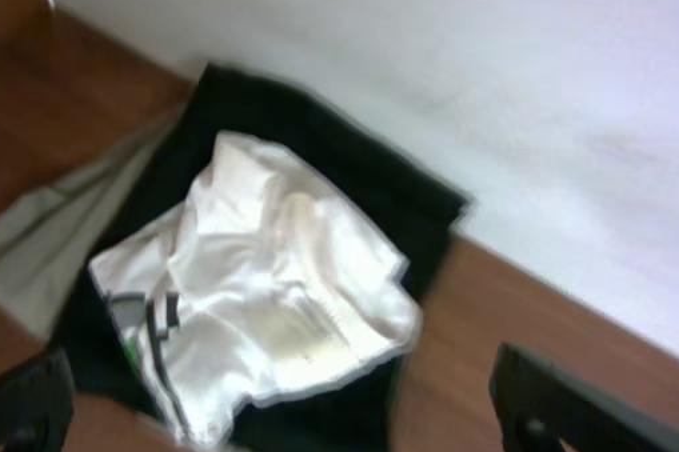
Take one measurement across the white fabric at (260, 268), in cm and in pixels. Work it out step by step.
Physical size: about 18.2 cm
Endpoints: (130, 334), (365, 217)
Apparent size = sqrt((365 - 130)^2 + (334 - 217)^2) = 263 px
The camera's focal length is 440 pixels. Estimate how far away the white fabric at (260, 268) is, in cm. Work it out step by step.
Depth = focal length * physical size / apparent size = 440 * 18.2 / 263 = 30.4 cm
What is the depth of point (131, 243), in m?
0.32
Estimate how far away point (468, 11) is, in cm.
26.5
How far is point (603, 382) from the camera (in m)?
0.39
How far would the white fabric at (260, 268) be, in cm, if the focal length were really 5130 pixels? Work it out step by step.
Depth = focal length * physical size / apparent size = 5130 * 18.2 / 263 = 355.0 cm
